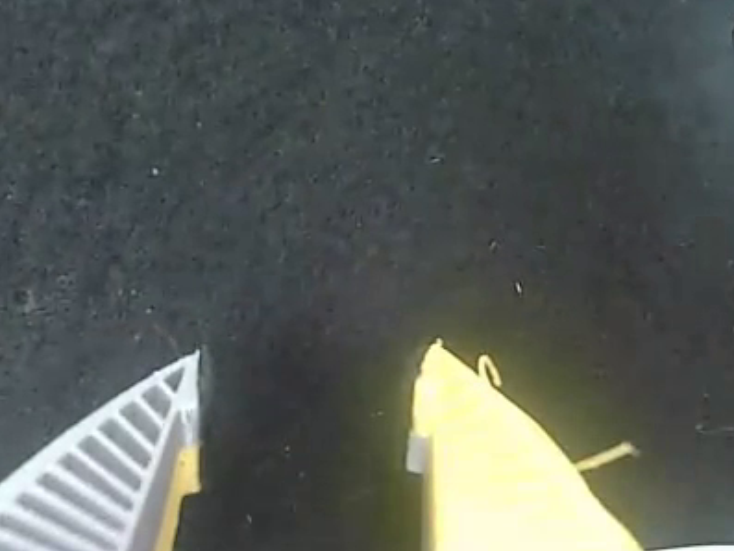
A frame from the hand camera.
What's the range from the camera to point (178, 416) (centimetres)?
11 centimetres.
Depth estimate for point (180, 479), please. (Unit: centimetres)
11 centimetres.
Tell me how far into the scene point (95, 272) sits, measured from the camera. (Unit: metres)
0.14 metres.
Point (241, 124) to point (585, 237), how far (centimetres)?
7 centimetres.
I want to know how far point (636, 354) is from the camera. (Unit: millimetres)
162 millimetres.
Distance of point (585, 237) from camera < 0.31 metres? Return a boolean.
True
